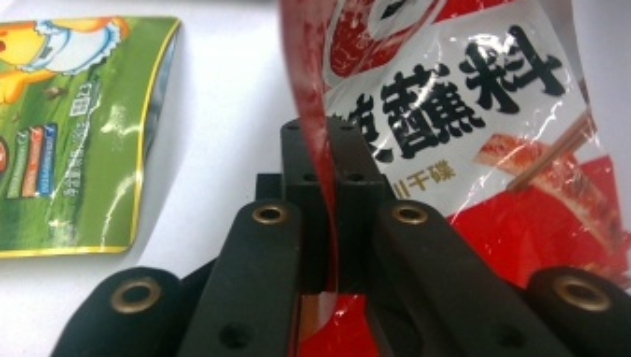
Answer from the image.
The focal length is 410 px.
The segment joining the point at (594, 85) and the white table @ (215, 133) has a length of 18.8 cm.
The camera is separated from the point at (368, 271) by 8.6 cm.
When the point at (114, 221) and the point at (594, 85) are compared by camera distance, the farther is the point at (594, 85).
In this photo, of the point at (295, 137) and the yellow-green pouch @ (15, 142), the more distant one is the yellow-green pouch @ (15, 142).
